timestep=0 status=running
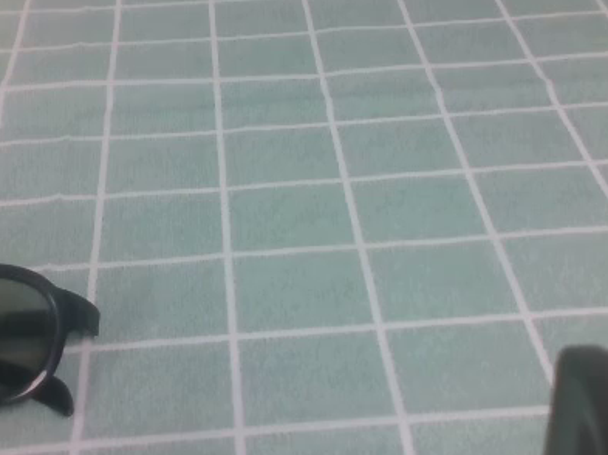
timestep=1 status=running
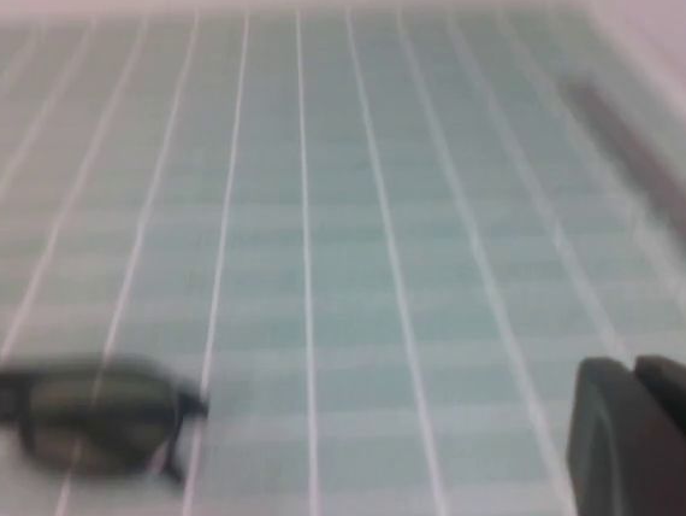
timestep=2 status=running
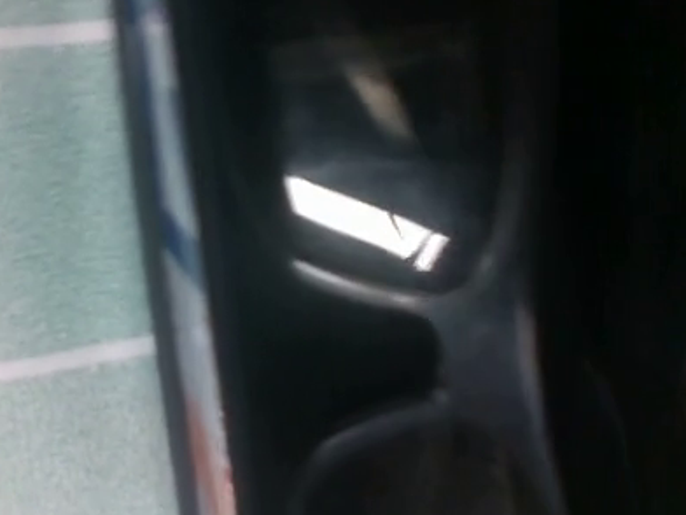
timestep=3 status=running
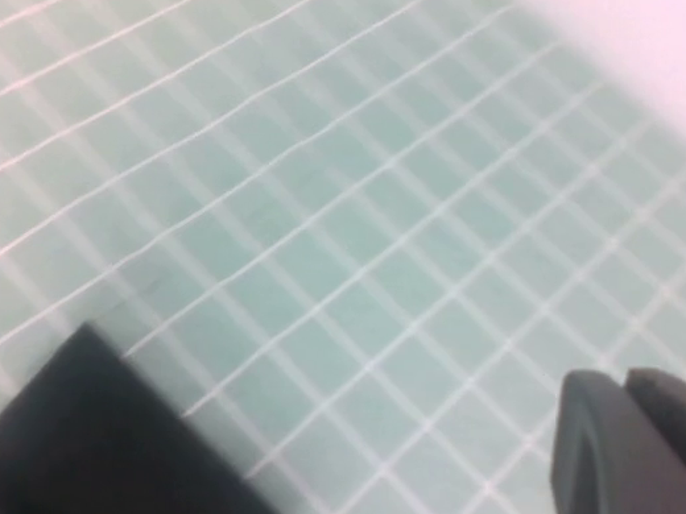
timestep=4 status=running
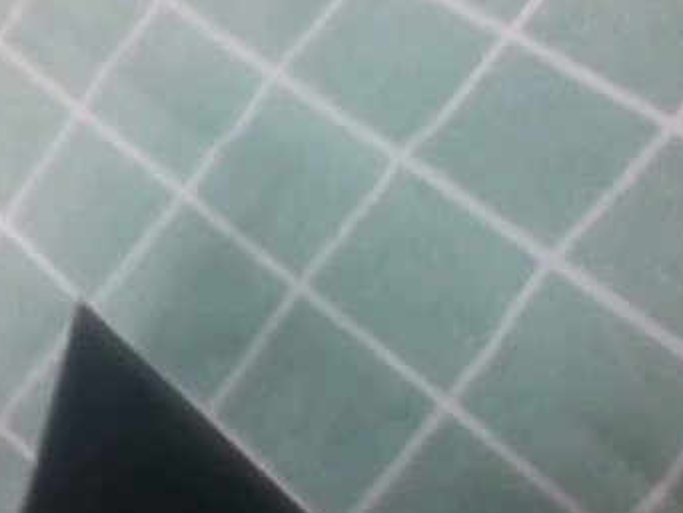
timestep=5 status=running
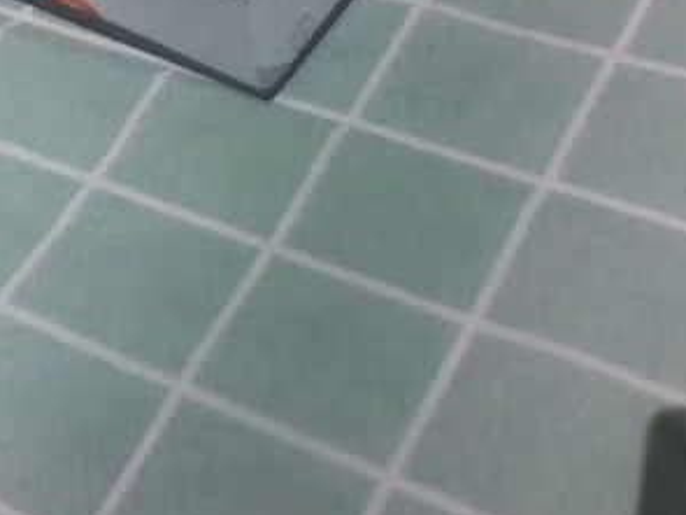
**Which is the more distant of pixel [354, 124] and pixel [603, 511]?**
Pixel [354, 124].

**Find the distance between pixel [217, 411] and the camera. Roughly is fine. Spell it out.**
Thirty centimetres.

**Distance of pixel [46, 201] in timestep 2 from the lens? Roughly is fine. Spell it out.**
Sixteen centimetres.

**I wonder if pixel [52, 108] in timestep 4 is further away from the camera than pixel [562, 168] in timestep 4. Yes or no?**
Yes.

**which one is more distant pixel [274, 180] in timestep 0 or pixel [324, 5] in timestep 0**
Pixel [324, 5] in timestep 0.

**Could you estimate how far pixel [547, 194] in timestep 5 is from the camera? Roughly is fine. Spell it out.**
Thirty-two centimetres.

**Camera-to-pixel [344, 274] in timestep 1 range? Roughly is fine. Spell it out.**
Forty-one centimetres.

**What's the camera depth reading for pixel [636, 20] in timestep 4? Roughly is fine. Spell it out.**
Thirty centimetres.

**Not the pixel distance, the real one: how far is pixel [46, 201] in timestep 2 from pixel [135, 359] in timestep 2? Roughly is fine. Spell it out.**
Three centimetres.

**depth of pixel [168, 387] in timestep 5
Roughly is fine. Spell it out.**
Thirty centimetres.

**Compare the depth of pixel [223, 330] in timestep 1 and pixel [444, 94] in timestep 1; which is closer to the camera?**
Pixel [223, 330] in timestep 1.

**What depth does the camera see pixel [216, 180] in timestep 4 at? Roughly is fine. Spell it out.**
Thirty-three centimetres.

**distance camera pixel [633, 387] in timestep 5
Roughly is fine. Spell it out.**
Twenty-nine centimetres.

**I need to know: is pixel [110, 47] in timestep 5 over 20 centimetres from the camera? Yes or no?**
Yes.

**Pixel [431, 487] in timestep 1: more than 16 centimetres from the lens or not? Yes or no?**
Yes.

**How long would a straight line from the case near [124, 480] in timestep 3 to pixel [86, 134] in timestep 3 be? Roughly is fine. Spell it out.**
Twenty-three centimetres.

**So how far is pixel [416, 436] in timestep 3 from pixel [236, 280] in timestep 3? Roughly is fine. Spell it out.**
Fourteen centimetres.

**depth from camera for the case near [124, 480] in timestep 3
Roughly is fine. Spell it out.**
Forty-one centimetres.

